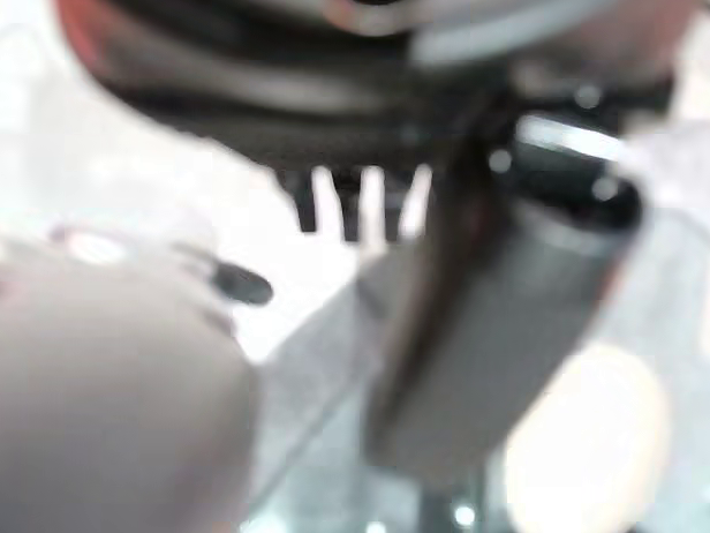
Q: How far does the point at (146, 452) lie from the point of view of this shot?
A: 9 cm.
Q: Need depth of the point at (483, 367) from the camera.
A: 7 cm.
Q: The point at (395, 464) and the point at (7, 403): which one is nearer to the camera?
A: The point at (7, 403).
